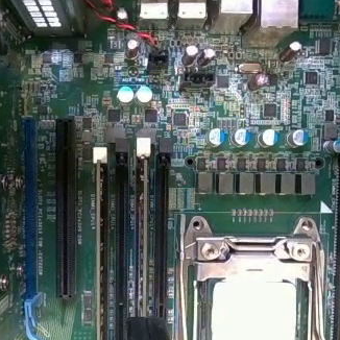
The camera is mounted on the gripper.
Give an estimate of the distance between the motherboard at (x=43, y=86) and the processor socket at (x=250, y=282).
5.7 in
Please tell me the depth of the processor socket at (x=250, y=282) as seen from the camera.
8.3 in
How far back from the lens is the motherboard at (x=43, y=86)?
8.2 in
